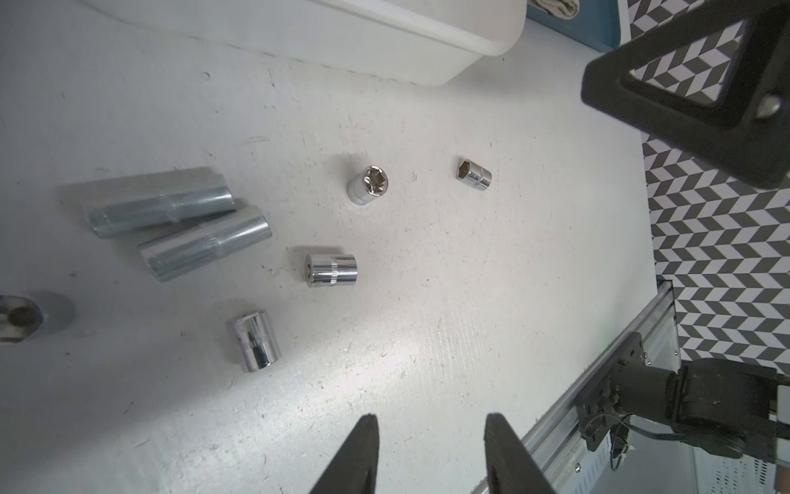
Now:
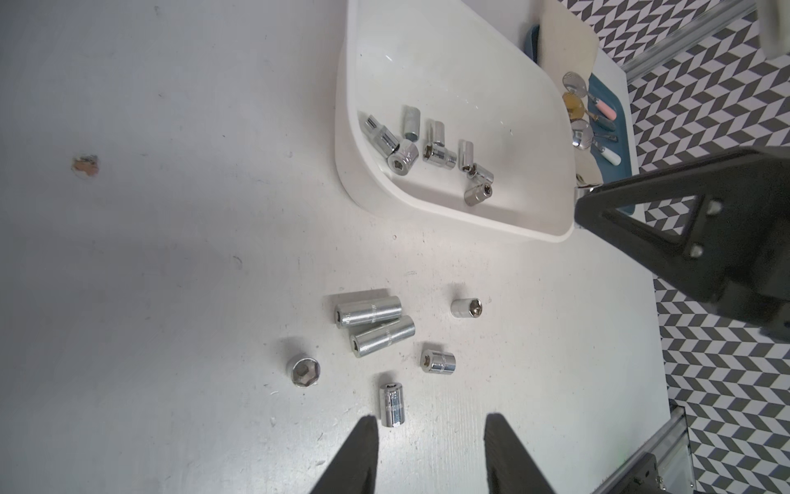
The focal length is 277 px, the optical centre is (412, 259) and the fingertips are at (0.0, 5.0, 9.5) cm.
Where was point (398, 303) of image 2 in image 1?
[220, 186]
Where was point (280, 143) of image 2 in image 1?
out of view
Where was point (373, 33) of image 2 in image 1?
out of view
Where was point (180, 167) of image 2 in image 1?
out of view
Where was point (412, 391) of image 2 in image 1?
[298, 317]
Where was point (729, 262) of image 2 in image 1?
out of view
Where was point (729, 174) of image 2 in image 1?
out of view
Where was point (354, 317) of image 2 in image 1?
[121, 214]
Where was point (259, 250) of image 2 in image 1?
out of view
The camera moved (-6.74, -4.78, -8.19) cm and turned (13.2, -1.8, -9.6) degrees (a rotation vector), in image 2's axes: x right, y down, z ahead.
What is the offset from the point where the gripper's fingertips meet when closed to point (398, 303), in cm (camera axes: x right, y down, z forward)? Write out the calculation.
Match in image 1: (220, 186)
Lens distortion: small
With the camera's turn undone = (220, 186) rotated by (-13.2, 1.8, 9.6) degrees = (249, 224)
Disparity in x = 249 - 398 = -149 px
Pixels from centre = 249 - 412 = -163 px
Depth = (focal length * move right - pixels from centre * move ahead) / disparity = (277 * (-6.74) - (-163) * (-8.19)) / (-149) = (-1866.98 - 1334.97) / (-149) = -3201.95 / (-149) = 21.5 cm
Right of the camera ~ -1.1 cm
Down from the camera ~ 3.2 cm
Offset = (right, down, depth) - fingertips = (-1.1, 3.2, 21.5) - (0.0, 5.0, 9.5) = (-1.1, -1.8, 12.0) cm
Between the fingers? no
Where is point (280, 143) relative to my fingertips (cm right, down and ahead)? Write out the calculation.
Match in image 1: out of view, so can't triangulate
Estimated depth ~ 19.4 cm
Right of the camera ~ -9.3 cm
Down from the camera ~ -7.6 cm
Offset = (right, down, depth) - fingertips = (-9.3, -7.6, 19.4) - (0.0, 5.0, 9.5) = (-9.3, -12.6, 9.9) cm
Between the fingers? no
